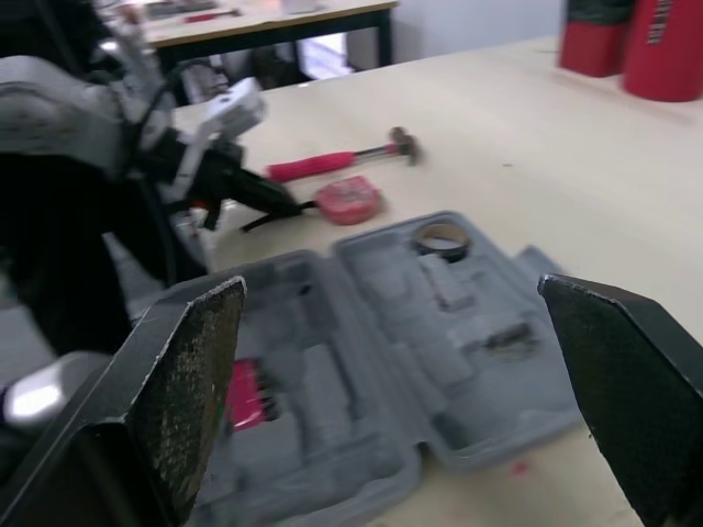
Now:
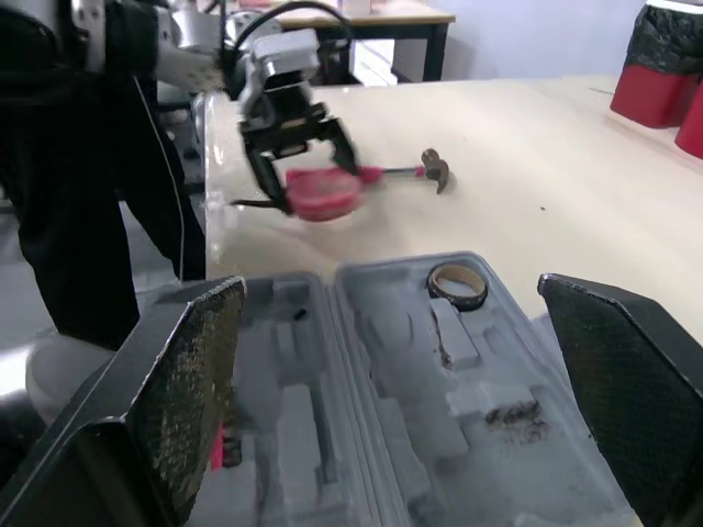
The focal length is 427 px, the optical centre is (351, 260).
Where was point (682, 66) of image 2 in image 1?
[613, 16]
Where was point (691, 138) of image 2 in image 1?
[634, 82]
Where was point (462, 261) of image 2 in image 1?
[443, 220]
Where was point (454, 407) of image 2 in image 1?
[456, 341]
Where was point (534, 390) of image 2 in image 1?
[523, 315]
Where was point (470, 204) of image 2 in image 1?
[442, 170]
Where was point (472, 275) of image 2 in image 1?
[455, 230]
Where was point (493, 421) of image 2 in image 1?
[492, 346]
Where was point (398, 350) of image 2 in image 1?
[399, 303]
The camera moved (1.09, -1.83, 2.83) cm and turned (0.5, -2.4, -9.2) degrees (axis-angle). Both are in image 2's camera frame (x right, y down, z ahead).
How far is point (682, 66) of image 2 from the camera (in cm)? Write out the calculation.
Match in image 1: (613, 16)
Lens distortion: too large to triangulate
Estimated depth ≈ 52.9 cm
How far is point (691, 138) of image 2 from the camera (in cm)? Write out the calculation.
Match in image 1: (634, 82)
Lens distortion: too large to triangulate
Estimated depth ≈ 51.7 cm
